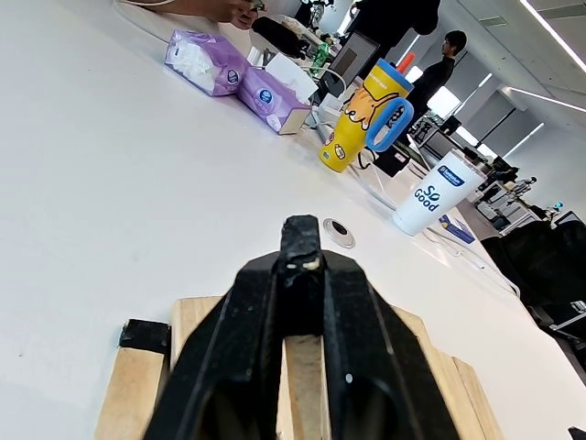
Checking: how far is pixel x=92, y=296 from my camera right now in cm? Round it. ~17 cm
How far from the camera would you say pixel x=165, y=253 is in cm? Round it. ~21 cm
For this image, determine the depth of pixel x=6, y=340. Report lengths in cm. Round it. ~13 cm
